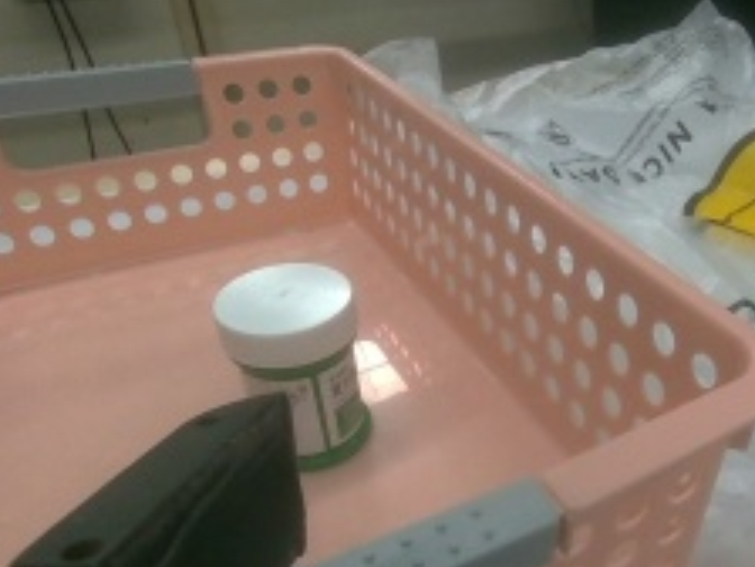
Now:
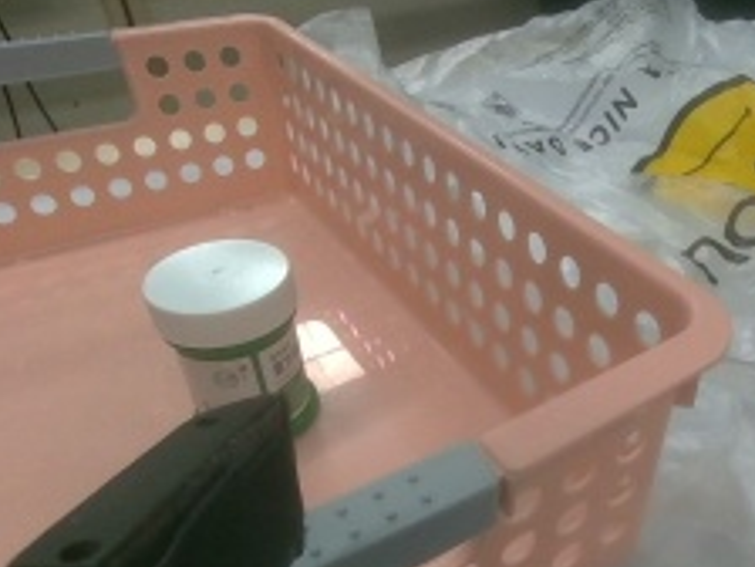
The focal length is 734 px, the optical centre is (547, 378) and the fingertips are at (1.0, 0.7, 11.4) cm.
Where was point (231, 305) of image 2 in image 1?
[297, 327]
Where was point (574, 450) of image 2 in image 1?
[632, 491]
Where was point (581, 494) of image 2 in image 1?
[632, 532]
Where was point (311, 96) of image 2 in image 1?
[377, 124]
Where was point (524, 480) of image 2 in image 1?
[581, 519]
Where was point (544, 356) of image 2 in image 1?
[597, 391]
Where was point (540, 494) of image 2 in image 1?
[592, 531]
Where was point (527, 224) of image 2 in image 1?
[585, 259]
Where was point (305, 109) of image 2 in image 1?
[369, 137]
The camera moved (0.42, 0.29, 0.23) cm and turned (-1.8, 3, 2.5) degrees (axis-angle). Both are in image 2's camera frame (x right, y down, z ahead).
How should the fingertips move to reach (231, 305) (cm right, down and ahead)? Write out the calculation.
In image 1: (297, 327)
Lens distortion: small
With the camera's turn undone = (297, 327) rotated by (1.8, -3, -2.5) degrees = (250, 315)
Disparity in x = 250 - 231 = 19 px
Pixels from centre = 250 - 547 = -297 px
Depth = (focal length * move right - pixels from centre * move ahead) / disparity = (734 * 0.42 - (-297) * 0.23) / 19 = (308.28 - (-68.31)) / 19 = 376.59 / 19 = 19.8 cm
Right of the camera = (x - centre x) * depth / focal length = (231 - 547) * 19.8 / 734 = -8.5 cm
Down from the camera = (y - centre y) * depth / focal length = (305 - 378) * 19.8 / 734 = -2.0 cm
Offset = (right, down, depth) - fingertips = (-8.5, -2.0, 19.8) - (1.0, 0.7, 11.4) = (-9.5, -2.7, 8.4) cm
Between the fingers? no
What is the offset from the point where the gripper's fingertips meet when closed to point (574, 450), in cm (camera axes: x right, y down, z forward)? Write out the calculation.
In image 1: (632, 491)
Lens distortion: small
With the camera's turn undone = (632, 491) rotated by (1.8, -3, -2.5) degrees = (597, 464)
Disparity in x = 597 - 574 = 23 px
Pixels from centre = 597 - 547 = 50 px
Depth = (focal length * move right - pixels from centre * move ahead) / disparity = (734 * 0.42 - 50 * 0.23) / 23 = (308.28 - 11.5) / 23 = 296.78 / 23 = 12.9 cm
Right of the camera = (x - centre x) * depth / focal length = (574 - 547) * 12.9 / 734 = 0.5 cm
Down from the camera = (y - centre y) * depth / focal length = (450 - 378) * 12.9 / 734 = 1.3 cm
Offset = (right, down, depth) - fingertips = (0.5, 1.3, 12.9) - (1.0, 0.7, 11.4) = (-0.5, 0.6, 1.5) cm
Between the fingers? maybe
